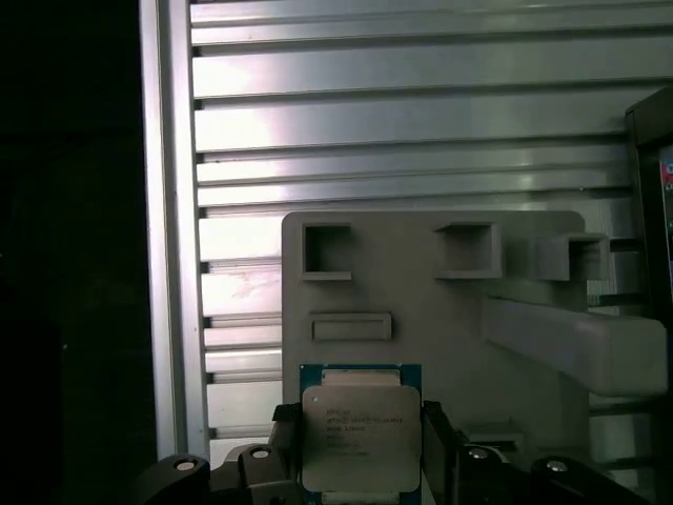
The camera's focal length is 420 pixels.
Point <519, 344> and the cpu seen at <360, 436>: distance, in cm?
about 13.7 centimeters

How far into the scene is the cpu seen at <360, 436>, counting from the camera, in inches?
about 5.8 inches

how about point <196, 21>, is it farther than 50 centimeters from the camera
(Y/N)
N

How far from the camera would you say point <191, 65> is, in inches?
about 12.0 inches

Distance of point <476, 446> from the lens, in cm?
about 11.6 centimeters

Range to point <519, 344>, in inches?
about 9.5 inches

